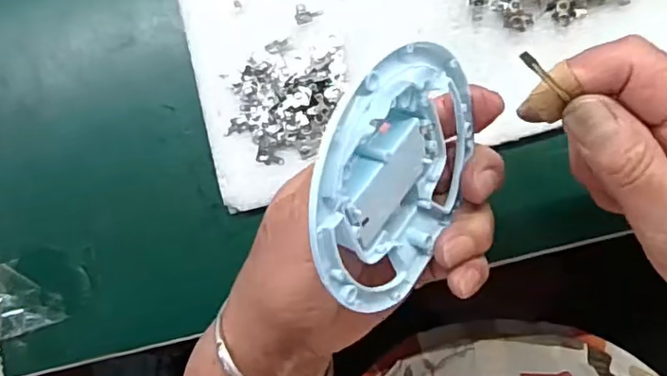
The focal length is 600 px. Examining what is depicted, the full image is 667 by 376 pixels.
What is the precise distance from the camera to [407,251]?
25.9 centimetres

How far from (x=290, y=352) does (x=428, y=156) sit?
0.364 ft

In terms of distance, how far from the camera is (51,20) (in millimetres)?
374

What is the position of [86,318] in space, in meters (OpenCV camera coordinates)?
(-0.149, 0.079, 0.362)

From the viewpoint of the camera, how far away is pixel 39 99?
0.371m

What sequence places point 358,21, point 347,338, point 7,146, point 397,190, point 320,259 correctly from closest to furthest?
point 320,259 < point 397,190 < point 347,338 < point 358,21 < point 7,146

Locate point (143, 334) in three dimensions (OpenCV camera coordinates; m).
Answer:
(-0.111, 0.086, 0.349)

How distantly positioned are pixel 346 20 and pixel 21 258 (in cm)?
24.7

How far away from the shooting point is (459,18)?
322mm

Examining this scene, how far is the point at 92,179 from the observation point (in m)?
0.361

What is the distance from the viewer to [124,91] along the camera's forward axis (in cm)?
36.0

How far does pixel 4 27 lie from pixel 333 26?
8.40 inches

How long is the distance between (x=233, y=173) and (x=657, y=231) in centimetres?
21.5

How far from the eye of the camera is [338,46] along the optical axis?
0.330 m

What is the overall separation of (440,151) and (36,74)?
10.41 inches

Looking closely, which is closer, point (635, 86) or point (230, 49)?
point (635, 86)

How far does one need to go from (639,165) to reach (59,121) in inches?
12.56

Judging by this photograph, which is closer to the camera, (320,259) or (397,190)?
(320,259)

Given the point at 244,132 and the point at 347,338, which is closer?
the point at 347,338

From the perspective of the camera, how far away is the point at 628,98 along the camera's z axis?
0.710 ft

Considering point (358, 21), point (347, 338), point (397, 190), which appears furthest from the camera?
point (358, 21)

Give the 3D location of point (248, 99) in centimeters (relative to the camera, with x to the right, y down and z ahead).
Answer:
(-4.7, -5.0, 33.6)

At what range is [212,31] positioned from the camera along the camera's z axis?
341mm
